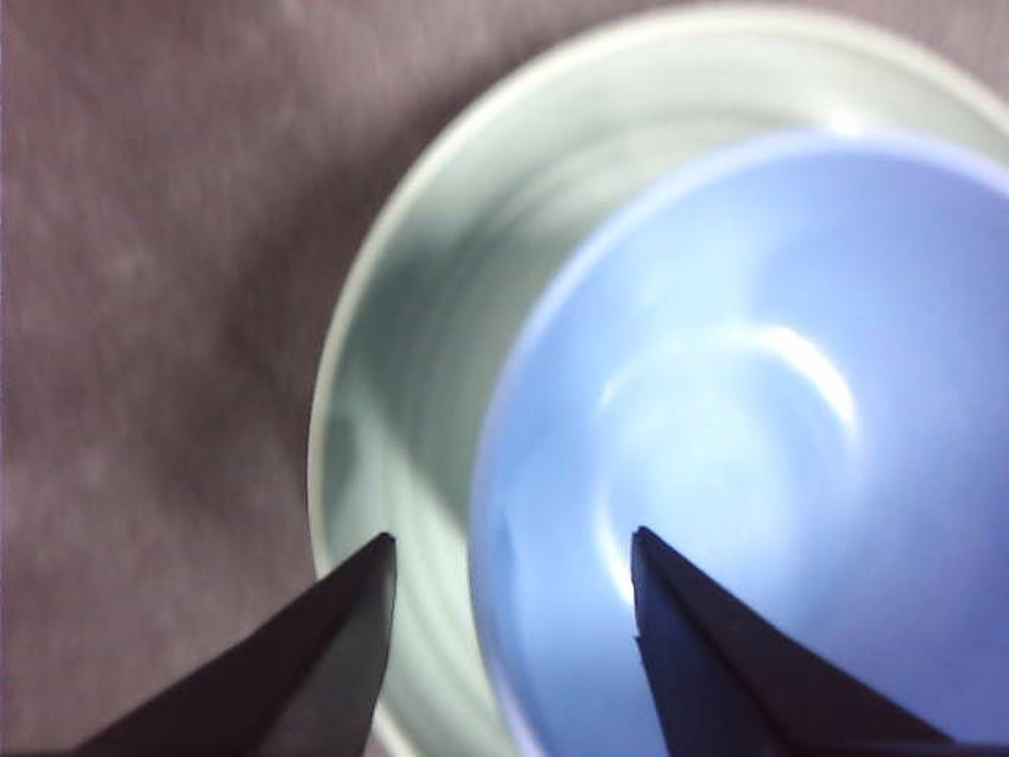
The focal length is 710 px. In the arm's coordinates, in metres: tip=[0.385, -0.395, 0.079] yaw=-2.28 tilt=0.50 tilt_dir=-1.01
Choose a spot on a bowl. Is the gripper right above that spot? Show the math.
Bowl: pixel (743, 472)
Spot straight below the gripper: (503, 538)
Gap right in the image ~ 0.062 m
Gap up in the image ~ 0.014 m
Image right, in the arm's axes = (cos(yaw), sin(yaw)) = (cos(-2.28), sin(-2.28)) = (-0.651, -0.759)
Image up, in the arm's axes = (-sin(yaw), cos(yaw)) = (0.759, -0.651)
Move = gap right * image right + gap up * image up = 0.062 * (-0.651, -0.759) + 0.014 * (0.759, -0.651) = (-0.030, -0.056) m
Goal = tip + move = (0.385, -0.395) + (-0.030, -0.056) = (0.355, -0.451) m
Distance to move = sqrt((-0.030)**2 + (-0.056)**2) = 0.064 m
Lined up (within 0.02 m)? 0.064 >= 0.02, so no
